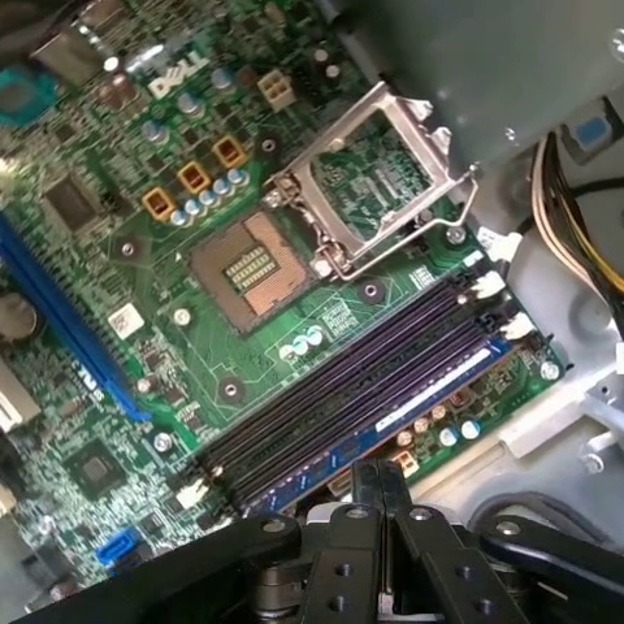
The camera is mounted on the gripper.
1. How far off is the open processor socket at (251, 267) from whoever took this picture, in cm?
22.1 cm
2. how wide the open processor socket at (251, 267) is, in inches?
1.5 in
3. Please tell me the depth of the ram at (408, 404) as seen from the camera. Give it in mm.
204 mm
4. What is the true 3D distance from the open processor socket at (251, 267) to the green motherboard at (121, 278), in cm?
5.7 cm
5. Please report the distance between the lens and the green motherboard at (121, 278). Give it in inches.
8.7 in
